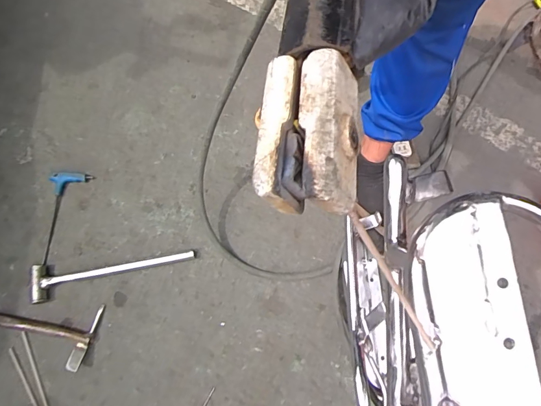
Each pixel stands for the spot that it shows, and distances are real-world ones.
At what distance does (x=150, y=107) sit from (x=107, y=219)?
28.9cm

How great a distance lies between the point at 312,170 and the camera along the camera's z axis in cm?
12.4

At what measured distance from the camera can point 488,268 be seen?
272 millimetres

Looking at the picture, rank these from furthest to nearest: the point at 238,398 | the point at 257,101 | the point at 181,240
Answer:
the point at 257,101 > the point at 181,240 > the point at 238,398

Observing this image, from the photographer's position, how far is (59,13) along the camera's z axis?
97.6 cm

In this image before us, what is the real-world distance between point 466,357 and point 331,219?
1.891 ft

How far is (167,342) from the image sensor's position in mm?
753

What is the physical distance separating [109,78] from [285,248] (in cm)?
61.6

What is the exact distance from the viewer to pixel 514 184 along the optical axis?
34.06 inches

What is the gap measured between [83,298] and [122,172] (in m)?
0.28

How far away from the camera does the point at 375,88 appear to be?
25.88 inches

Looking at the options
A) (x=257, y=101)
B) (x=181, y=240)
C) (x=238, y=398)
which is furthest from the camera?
(x=257, y=101)

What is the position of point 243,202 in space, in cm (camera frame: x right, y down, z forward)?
(-6.0, -0.5, 85.0)

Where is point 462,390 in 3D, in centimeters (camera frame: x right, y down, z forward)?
(13.5, 13.0, 26.9)

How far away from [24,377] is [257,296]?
444 mm

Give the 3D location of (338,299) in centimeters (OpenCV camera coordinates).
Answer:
(13.7, 18.9, 75.1)

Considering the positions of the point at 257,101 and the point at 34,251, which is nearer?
the point at 34,251

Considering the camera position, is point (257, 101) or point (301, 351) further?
point (257, 101)

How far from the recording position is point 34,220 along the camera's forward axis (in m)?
0.81

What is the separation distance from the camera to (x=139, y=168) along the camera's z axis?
2.834 ft

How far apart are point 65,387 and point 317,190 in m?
0.78

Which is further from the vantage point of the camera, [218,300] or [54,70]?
[54,70]

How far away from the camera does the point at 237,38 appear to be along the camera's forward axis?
3.169ft
